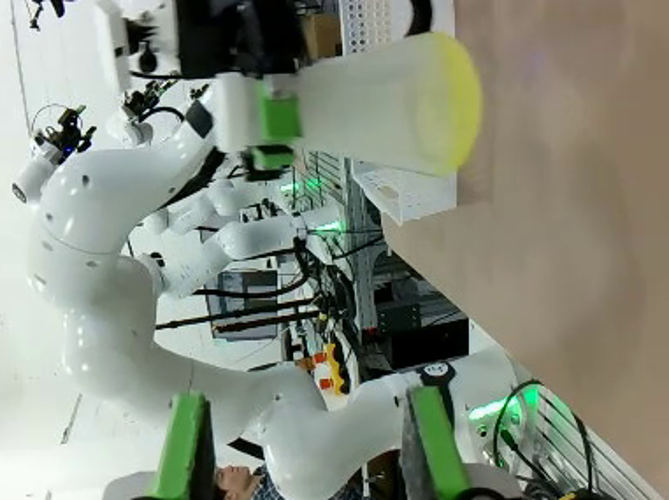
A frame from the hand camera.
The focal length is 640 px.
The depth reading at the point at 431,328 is 2.6m.
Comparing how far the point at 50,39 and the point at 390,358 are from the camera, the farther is the point at 50,39.
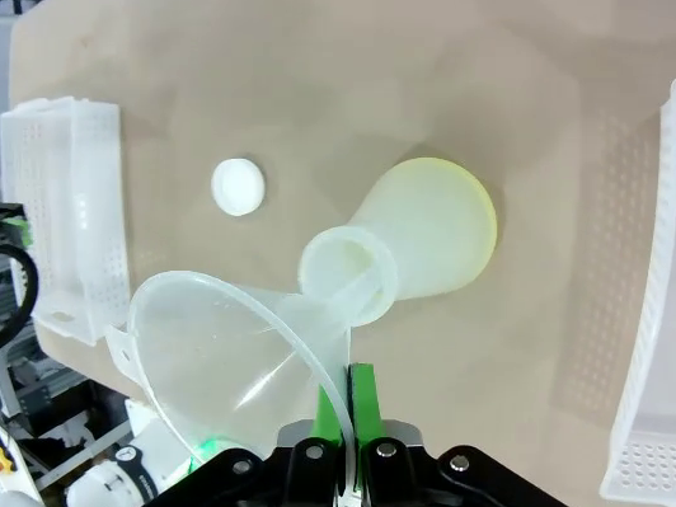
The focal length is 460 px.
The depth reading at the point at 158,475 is 0.7m.
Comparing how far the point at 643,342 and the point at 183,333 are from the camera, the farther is the point at 643,342.
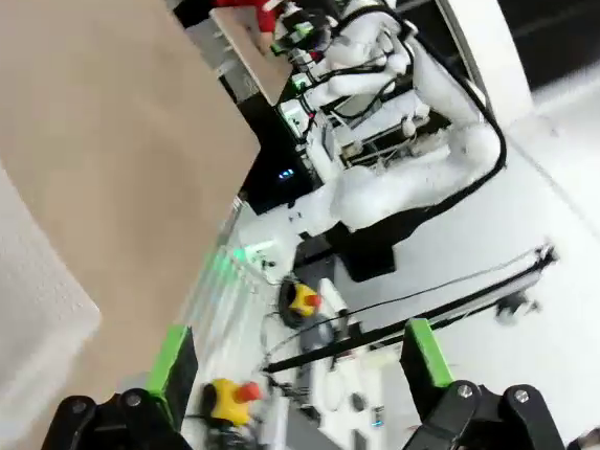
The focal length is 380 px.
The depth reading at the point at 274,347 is 1.0m.
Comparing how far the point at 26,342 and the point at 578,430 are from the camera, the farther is the point at 578,430.
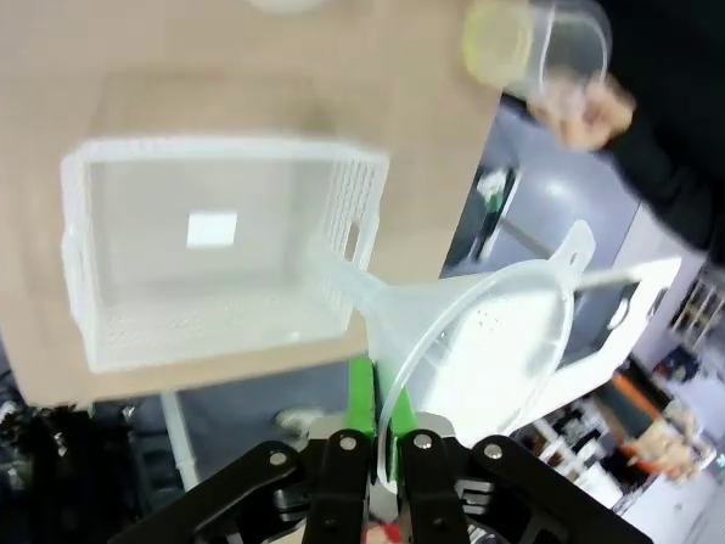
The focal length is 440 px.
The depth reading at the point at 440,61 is 0.5m.
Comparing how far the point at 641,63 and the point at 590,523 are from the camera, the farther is the point at 641,63.
